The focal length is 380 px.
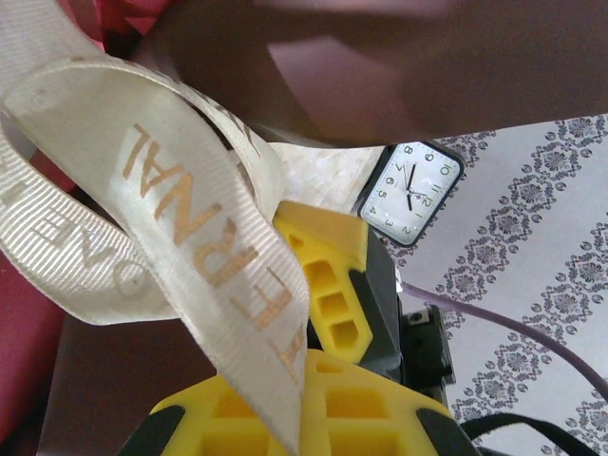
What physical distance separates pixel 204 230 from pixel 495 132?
67.0cm

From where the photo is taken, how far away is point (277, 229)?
0.134m

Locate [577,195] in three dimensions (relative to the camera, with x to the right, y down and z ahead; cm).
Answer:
(43.4, -5.6, 57.4)

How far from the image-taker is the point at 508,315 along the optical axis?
0.605 m

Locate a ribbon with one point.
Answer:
(180,219)

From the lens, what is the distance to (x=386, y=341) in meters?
0.129

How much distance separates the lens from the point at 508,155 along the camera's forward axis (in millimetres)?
607

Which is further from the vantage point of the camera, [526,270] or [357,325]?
[526,270]

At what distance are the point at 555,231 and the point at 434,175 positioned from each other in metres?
0.251

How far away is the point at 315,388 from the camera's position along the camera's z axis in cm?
7.1

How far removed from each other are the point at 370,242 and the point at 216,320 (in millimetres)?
96

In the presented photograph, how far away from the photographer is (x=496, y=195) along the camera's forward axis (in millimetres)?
613

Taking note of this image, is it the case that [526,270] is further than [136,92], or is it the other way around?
[526,270]

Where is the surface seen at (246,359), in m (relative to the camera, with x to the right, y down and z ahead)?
(-0.008, 0.021, 0.061)

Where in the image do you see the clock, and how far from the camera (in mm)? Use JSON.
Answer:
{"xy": [410, 194], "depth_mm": 517}

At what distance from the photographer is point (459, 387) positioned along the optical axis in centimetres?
63.1

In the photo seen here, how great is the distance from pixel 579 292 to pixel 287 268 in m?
0.667

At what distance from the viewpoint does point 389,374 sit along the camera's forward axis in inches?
5.31

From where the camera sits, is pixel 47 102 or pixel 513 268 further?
pixel 513 268
